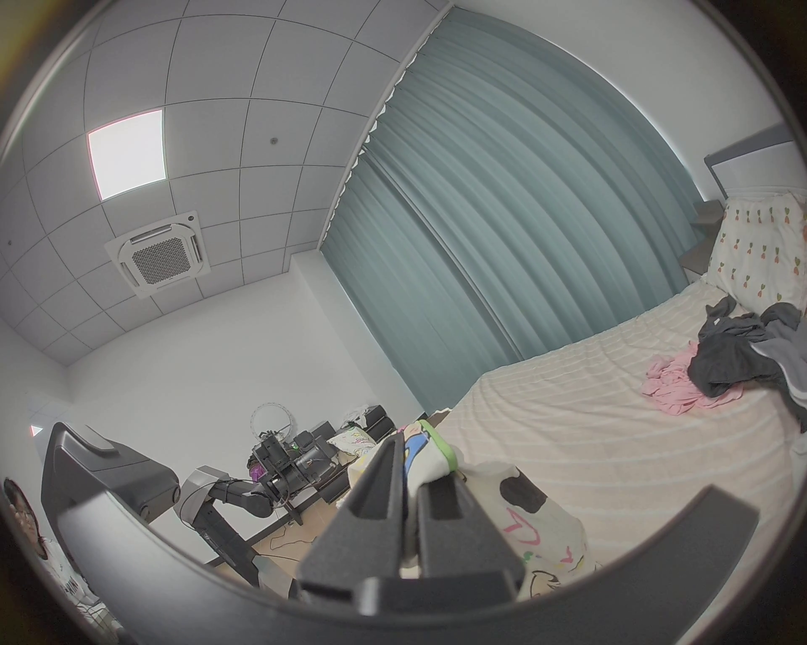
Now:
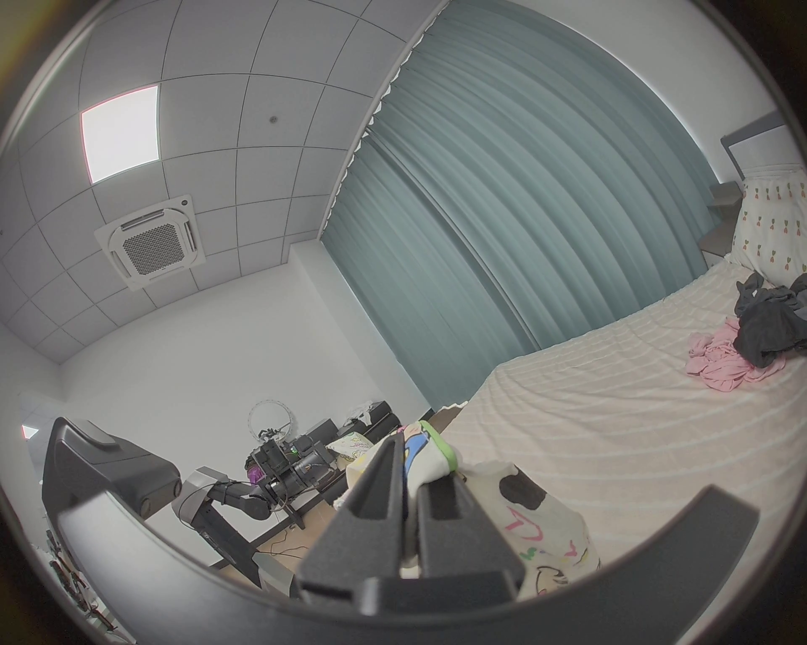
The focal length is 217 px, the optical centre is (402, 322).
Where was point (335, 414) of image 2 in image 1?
[332, 417]
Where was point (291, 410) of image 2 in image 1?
[291, 412]
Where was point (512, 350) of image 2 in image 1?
[498, 360]
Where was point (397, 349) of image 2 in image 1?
[392, 356]
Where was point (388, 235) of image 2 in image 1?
[384, 249]
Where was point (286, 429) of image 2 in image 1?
[286, 431]
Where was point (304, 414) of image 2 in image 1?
[302, 417]
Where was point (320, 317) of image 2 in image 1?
[319, 325]
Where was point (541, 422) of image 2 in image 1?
[509, 429]
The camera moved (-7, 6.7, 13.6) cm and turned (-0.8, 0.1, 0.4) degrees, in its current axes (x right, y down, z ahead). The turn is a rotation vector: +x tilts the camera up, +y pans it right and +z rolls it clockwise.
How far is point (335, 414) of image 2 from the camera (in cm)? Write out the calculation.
Match in image 1: (332, 417)
Lens distortion: small
Without the rotation = (332, 417) rotated by (0.8, -0.1, -0.4) degrees = (333, 414)
Disparity in x = 333 - 335 = -2 px, too small to triangulate
Estimated depth ≈ 244.7 cm
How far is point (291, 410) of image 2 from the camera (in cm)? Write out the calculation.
Match in image 1: (291, 412)
Lens distortion: too large to triangulate
Estimated depth ≈ 223.7 cm
